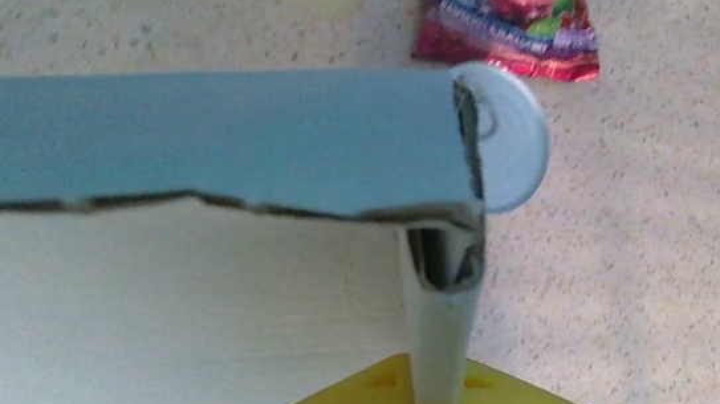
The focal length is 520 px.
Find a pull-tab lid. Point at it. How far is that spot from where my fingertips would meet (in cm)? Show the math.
Where the fingertips would meet: pixel (433, 386), depth: about 9.3 cm
Pull-tab lid: pixel (513, 142), depth: about 26.0 cm
Ahead = object depth - fingertip depth = 26.0 - 9.3 = 16.7 cm
Right of the fingertips: about 4.2 cm
Down from the fingertips: about -6.0 cm
Total distance = sqrt(ahead^2 + right^2 + down^2) = sqrt(16.7^2 + 4.2^2 + (-6.0)^2) = 18.2 cm
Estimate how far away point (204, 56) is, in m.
0.260
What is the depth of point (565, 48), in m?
0.330
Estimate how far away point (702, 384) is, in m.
0.383
